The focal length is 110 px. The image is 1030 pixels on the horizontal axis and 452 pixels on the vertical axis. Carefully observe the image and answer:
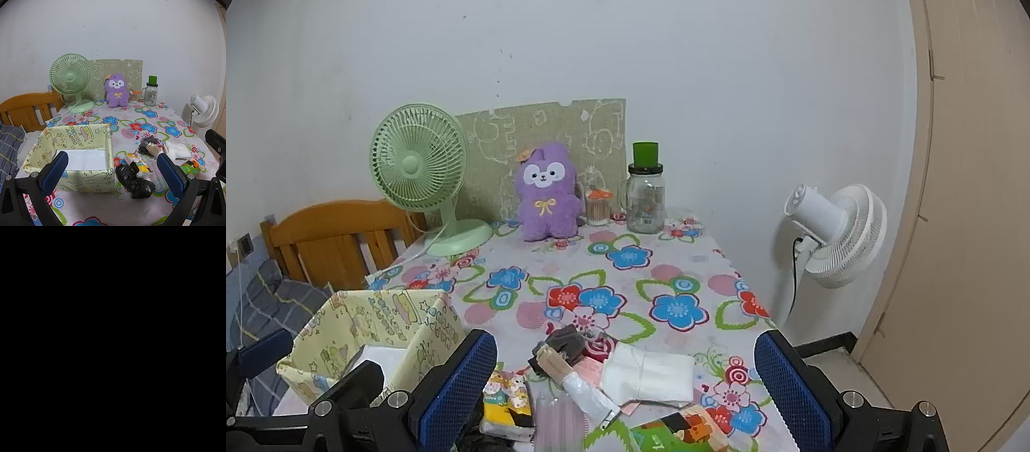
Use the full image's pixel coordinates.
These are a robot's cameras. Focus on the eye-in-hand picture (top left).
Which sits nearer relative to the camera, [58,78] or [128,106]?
[58,78]

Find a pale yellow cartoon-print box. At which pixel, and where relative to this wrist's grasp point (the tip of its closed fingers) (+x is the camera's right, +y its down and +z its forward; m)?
[79, 139], offset (-0.095, 0.031, 0.168)

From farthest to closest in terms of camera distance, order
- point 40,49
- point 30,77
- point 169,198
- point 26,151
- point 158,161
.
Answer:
point 30,77 > point 40,49 > point 26,151 > point 169,198 > point 158,161

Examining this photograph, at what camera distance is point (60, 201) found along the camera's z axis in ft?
0.54

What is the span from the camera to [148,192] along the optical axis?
0.545ft

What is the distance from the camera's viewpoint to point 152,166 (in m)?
0.26

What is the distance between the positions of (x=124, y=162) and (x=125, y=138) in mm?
113

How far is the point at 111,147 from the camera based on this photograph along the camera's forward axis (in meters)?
0.21

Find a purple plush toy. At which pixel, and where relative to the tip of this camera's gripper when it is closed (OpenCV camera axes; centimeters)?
(117, 92), offset (2.6, -16.4, 48.4)

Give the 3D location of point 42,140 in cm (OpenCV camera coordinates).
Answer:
(-19.4, 7.0, 23.9)

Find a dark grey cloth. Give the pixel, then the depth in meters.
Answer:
(146,141), 0.305 meters

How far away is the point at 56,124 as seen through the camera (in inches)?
18.60

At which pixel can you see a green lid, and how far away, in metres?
(153, 80), 0.580 metres

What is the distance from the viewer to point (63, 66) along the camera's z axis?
43.1 centimetres

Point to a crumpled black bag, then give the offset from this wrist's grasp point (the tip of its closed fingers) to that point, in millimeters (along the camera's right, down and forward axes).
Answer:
[135,180], offset (53, 106, 73)

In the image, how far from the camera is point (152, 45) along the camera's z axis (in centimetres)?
59.5

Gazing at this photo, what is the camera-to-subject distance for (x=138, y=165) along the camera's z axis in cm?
22.2

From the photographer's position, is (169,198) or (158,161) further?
(169,198)

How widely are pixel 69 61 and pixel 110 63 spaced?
0.30 m

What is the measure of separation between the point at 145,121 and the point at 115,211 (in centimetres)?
40.0

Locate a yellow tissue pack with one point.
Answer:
[138,162]

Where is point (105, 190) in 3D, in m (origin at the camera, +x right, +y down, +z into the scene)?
(-0.017, 0.169, 0.188)

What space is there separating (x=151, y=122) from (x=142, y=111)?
108mm
